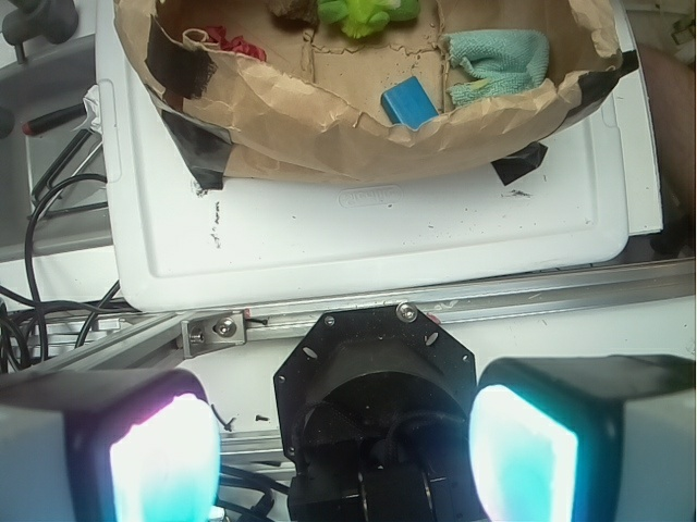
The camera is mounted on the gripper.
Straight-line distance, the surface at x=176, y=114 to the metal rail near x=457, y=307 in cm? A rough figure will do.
24 centimetres

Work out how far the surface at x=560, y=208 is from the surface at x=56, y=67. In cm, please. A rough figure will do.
47 centimetres

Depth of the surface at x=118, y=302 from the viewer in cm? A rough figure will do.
32 centimetres

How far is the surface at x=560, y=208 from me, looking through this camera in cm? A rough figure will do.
29 centimetres

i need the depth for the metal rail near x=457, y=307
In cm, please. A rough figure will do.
29 centimetres

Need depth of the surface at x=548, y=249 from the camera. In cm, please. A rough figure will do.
29 centimetres

